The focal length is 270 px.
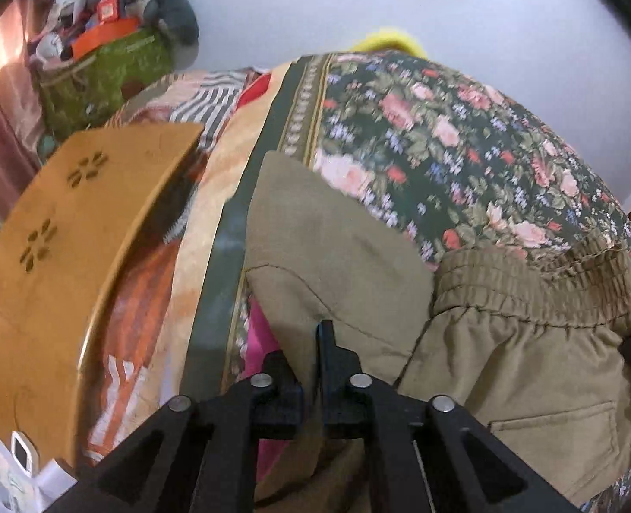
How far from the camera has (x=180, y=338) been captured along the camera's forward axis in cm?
15.2

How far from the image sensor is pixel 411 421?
0.063 m

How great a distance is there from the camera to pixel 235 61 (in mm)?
934

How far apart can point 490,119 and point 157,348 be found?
20.20 inches

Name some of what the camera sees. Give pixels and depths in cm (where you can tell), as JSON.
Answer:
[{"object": "wooden lap tray", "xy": [64, 252]}, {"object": "back pocket", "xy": [556, 442]}, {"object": "elastic waistband", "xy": [535, 286], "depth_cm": 14.9}]

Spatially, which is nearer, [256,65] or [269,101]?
[269,101]

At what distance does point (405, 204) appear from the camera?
9.04 inches

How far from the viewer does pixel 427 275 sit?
0.176 m

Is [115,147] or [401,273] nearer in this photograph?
[401,273]

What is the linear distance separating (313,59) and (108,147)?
1.154 feet

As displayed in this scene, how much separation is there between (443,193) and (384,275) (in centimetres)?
16.9

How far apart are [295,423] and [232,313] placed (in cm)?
10.0

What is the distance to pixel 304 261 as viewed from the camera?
121 millimetres

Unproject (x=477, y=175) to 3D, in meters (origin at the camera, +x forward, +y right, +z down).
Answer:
(0.277, 0.203, -0.102)

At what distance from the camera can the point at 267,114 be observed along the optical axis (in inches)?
10.81

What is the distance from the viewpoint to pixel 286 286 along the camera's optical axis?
0.110 m

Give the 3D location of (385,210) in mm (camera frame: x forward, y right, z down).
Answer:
(218, 60, -40)

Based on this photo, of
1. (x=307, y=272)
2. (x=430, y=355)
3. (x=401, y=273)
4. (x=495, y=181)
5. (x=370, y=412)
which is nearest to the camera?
(x=370, y=412)
